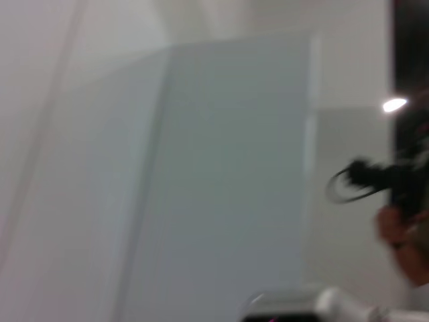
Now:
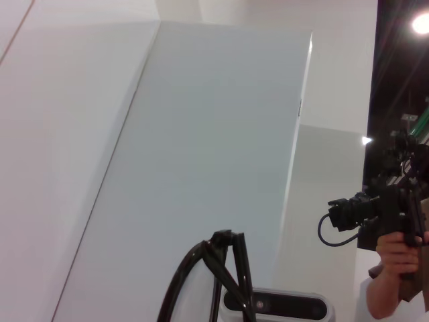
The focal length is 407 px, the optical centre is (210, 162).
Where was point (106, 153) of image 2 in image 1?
[134, 184]
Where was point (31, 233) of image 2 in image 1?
[83, 270]
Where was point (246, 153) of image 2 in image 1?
[260, 163]
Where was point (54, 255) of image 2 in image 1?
[105, 285]
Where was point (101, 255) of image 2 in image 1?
[145, 277]
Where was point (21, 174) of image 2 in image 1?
[65, 222]
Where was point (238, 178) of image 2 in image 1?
[256, 188]
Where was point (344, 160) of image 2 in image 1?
[365, 137]
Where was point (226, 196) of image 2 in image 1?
[248, 206]
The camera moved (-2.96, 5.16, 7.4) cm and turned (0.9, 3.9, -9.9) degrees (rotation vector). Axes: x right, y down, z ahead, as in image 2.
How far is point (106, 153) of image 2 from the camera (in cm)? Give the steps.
In image 1: (134, 184)
Lens distortion: small
Without the rotation = (134, 184) rotated by (-0.9, -3.9, 9.9) degrees = (102, 175)
Parallax in y = 175 - 153 = 22 px
Pixels from centre = 175 - 162 = 13 px
Depth = (focal length × move down - pixels from centre × move ahead) / parallax = (407 × 5.16 - 13 × 7.4) / 22 = (2100.12 - 96.2) / 22 = 2003.92 / 22 = 91.1 cm
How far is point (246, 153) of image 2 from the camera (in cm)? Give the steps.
In image 1: (260, 163)
Lens distortion: small
Without the rotation = (260, 163) rotated by (-0.9, -3.9, 9.9) degrees = (231, 175)
Parallax in y = 175 - 153 = 22 px
Pixels from centre = 175 - 162 = 13 px
Depth = (focal length × move down - pixels from centre × move ahead) / parallax = (407 × 5.16 - 13 × 7.4) / 22 = (2100.12 - 96.2) / 22 = 2003.92 / 22 = 91.1 cm
